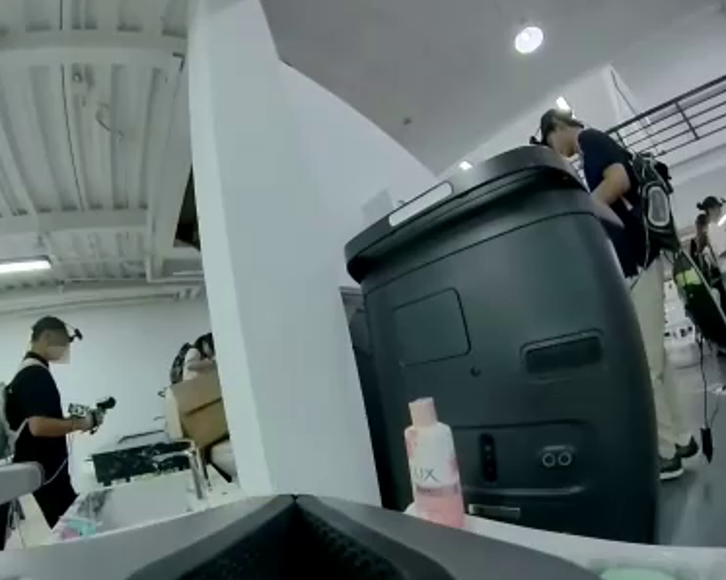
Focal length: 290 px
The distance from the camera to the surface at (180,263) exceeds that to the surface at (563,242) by 2691 mm.
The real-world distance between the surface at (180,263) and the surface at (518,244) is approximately 3624 mm.
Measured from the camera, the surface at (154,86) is 1393 mm away.
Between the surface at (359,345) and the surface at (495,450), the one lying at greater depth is the surface at (359,345).
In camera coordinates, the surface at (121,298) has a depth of 3040 mm.
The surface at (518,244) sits 492 mm from the camera.
